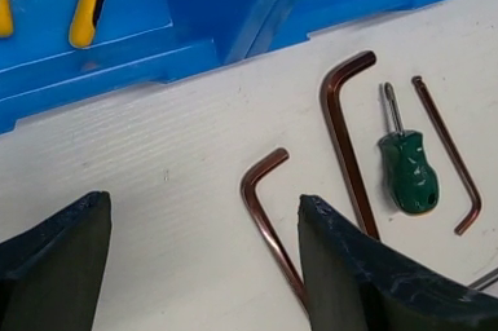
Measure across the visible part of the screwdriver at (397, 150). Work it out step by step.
Physical size ~ 2.8 cm
Opposite edges: (383, 156), (422, 142)
Apparent size = sqrt((422 - 383)**2 + (156 - 142)**2) = 41 px
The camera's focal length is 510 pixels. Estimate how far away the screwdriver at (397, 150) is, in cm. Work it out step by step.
Depth = focal length * physical size / apparent size = 510 * 2.8 / 41 = 34.8 cm
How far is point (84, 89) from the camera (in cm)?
22.3
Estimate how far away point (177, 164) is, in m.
0.308
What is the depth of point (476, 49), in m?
0.391
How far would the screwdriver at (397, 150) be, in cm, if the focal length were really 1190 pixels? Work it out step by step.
Depth = focal length * physical size / apparent size = 1190 * 2.8 / 41 = 81.3 cm
